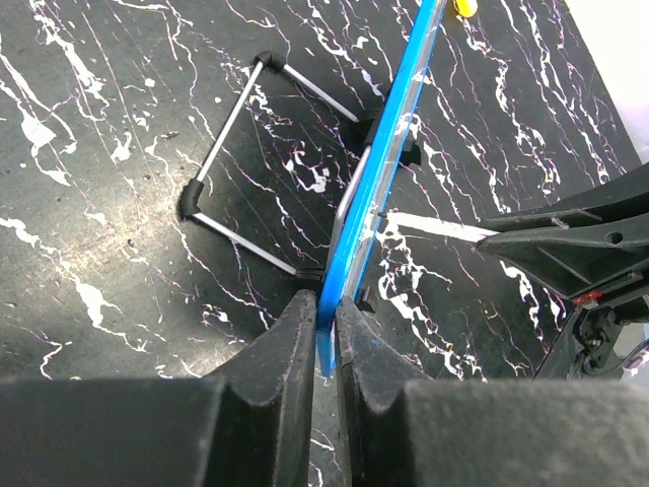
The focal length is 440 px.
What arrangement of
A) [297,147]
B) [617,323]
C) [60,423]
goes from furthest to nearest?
[617,323] → [297,147] → [60,423]

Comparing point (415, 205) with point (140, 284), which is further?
point (415, 205)

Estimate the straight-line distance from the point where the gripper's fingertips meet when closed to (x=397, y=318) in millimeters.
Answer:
256

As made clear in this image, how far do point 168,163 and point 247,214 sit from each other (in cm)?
6.6

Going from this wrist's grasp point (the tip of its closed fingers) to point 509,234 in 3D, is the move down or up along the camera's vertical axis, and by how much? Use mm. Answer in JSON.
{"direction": "up", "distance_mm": 25}

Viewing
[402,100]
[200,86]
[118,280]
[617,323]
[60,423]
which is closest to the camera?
[60,423]

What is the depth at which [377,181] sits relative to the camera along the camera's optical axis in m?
0.149

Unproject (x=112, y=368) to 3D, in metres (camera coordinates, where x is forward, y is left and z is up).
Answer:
(0.273, 0.132, -0.078)

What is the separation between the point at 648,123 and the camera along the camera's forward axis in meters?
0.672

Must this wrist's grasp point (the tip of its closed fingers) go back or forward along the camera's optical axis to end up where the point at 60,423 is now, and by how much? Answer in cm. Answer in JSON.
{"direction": "back", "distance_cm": 11.7}

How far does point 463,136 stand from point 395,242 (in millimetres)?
158

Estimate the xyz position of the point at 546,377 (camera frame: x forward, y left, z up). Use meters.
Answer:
(0.491, -0.253, -0.153)

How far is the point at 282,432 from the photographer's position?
0.049m

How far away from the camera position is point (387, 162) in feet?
0.525

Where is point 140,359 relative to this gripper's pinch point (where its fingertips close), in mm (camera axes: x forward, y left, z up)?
(133, 118, -56)

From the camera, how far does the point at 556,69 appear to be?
58.4 centimetres

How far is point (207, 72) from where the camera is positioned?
0.331 meters

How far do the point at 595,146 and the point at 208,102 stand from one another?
55.2 centimetres

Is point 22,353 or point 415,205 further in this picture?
point 415,205

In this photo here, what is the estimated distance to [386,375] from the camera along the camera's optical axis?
0.078 metres

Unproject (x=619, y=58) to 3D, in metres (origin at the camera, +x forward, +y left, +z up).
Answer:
(0.647, -0.443, 0.278)

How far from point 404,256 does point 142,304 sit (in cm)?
22.8

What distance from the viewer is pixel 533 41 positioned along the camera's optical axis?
565mm

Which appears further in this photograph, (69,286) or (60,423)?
(69,286)

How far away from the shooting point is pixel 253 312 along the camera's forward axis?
1.064ft

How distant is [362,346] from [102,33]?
0.304 metres
